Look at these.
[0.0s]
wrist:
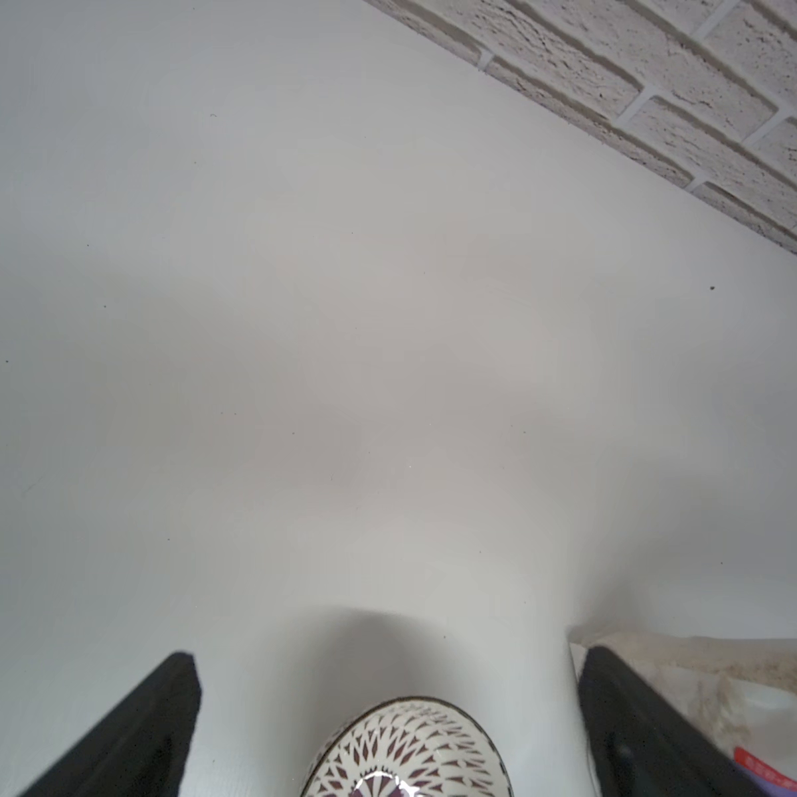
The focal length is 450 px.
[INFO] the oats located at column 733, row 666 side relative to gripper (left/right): right
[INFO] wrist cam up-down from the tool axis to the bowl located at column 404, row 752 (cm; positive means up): -16.9
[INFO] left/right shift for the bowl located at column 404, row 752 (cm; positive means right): 0.5
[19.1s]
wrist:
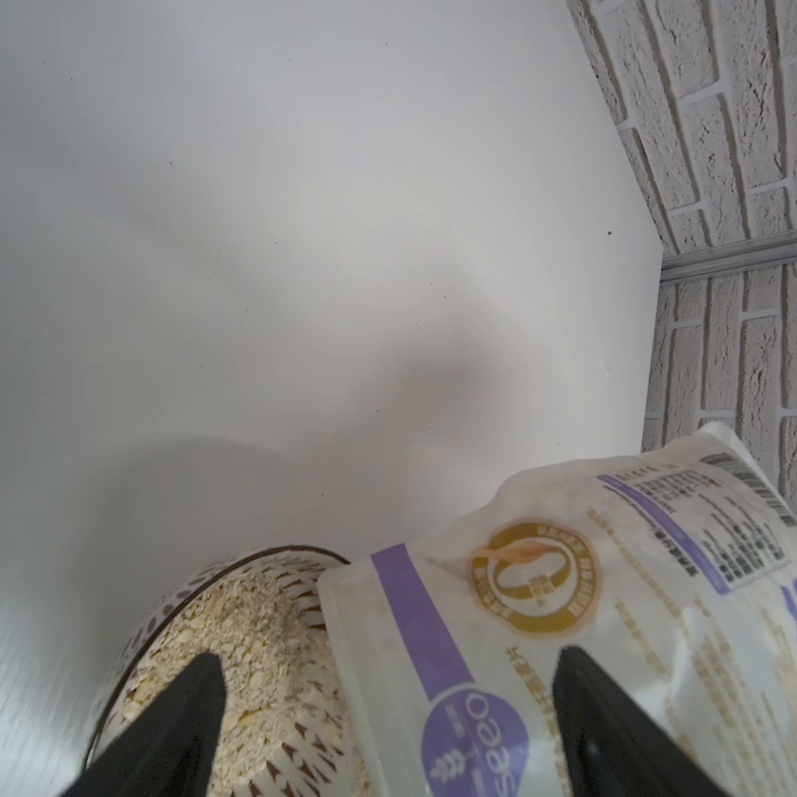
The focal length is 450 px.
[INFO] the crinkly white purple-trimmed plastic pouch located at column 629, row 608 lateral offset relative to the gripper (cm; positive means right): 7.3
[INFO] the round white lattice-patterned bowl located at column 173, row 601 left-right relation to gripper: left
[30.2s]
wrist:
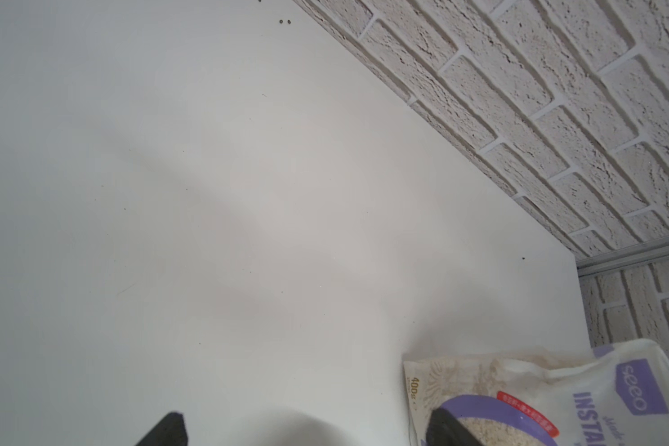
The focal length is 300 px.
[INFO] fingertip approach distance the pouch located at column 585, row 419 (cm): 8.4
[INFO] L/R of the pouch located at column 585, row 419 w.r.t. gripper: right
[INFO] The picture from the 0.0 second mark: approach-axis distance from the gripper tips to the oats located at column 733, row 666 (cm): 9.4
